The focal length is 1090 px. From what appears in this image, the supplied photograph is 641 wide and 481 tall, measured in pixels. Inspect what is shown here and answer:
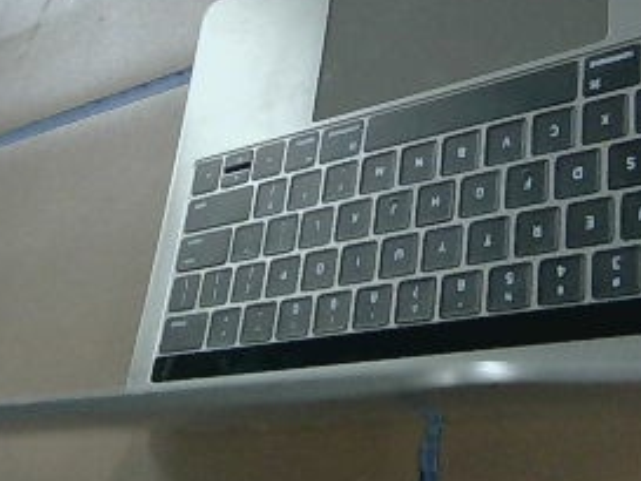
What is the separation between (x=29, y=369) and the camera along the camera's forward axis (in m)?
0.543

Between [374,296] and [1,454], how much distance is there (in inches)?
9.00

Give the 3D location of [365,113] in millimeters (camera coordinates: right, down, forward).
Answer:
(18, -53, 447)

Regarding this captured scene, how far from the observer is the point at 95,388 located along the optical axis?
0.504 metres

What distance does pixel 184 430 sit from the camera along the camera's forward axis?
454mm

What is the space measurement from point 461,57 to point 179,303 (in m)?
0.161

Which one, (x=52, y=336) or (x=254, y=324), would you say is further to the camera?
(x=52, y=336)

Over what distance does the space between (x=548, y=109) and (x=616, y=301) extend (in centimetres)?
8.1

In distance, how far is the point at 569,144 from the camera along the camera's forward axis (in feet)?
1.221

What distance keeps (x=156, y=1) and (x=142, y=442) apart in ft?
0.850

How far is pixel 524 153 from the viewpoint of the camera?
1.260 feet

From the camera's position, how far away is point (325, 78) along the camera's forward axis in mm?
471

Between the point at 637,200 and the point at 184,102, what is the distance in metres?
0.269

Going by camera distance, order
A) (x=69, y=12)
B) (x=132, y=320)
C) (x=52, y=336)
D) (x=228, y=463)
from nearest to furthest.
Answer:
(x=228, y=463), (x=132, y=320), (x=52, y=336), (x=69, y=12)

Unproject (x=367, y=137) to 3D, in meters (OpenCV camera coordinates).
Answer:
(0.019, -0.042, 0.439)

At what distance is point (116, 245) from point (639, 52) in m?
0.277

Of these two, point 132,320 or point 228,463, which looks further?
point 132,320

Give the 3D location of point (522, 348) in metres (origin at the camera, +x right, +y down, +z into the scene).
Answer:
(0.065, 0.034, 0.355)

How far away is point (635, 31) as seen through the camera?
0.373 m

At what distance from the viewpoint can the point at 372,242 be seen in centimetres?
41.5

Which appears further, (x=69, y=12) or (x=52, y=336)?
(x=69, y=12)

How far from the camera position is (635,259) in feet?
1.116

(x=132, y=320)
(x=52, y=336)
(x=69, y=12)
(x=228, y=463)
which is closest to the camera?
(x=228, y=463)
